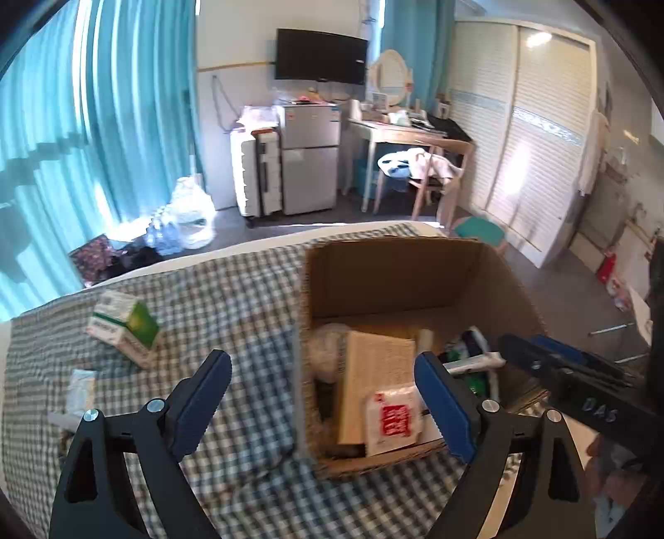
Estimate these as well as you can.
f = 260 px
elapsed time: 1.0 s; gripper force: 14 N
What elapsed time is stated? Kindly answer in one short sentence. The stated elapsed time is 1.0 s.
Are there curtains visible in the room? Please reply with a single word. Yes
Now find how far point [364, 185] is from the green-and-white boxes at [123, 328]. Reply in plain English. The direct distance between the green-and-white boxes at [123, 328] and point [364, 185] works out to 1975mm.
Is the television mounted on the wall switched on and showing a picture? No, the television screen is dark.
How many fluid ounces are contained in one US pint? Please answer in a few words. 16 US fluid ounces
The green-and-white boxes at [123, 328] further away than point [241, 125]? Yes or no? No.
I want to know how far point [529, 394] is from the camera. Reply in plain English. The range from the camera to point [529, 394] is 213mm.
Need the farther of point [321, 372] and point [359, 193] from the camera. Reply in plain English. Depth comparison of point [321, 372] and point [359, 193]: the farther is point [359, 193].
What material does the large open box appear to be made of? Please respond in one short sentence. The large open box appears to be made of cardboard.
